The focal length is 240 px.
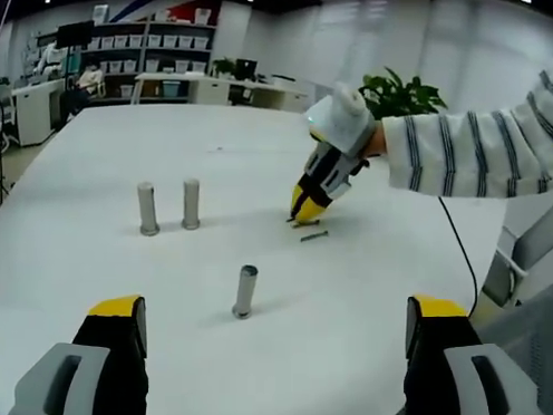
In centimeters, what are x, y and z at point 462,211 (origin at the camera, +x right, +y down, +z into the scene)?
(60.6, 2.0, 59.9)

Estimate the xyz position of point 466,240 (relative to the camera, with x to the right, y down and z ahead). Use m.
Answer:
(0.466, 0.086, 0.439)

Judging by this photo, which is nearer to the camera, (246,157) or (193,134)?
(246,157)

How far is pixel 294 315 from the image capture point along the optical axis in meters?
0.22

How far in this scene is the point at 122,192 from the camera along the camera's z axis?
1.051 feet

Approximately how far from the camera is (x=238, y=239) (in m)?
0.30

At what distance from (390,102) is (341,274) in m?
0.72

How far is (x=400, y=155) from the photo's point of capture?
26.9 cm

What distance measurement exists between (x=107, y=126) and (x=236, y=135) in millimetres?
416

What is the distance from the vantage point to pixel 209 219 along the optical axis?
32.1 centimetres

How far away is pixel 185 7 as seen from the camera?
11.106 feet

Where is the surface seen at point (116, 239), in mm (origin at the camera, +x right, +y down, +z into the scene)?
(-197, 41, 242)

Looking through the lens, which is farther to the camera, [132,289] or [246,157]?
[246,157]

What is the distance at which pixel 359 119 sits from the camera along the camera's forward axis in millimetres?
251

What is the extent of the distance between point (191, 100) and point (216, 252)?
3539mm

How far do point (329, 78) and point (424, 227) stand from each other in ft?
11.69

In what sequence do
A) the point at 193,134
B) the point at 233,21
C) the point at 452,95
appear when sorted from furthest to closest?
the point at 233,21
the point at 452,95
the point at 193,134

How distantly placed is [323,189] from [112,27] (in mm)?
5511

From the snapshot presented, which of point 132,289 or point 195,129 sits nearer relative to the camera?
point 132,289

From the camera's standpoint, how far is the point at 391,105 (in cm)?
73.1

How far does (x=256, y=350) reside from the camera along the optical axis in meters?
0.18

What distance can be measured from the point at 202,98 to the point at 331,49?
2244mm

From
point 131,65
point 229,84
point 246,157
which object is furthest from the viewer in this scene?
point 131,65
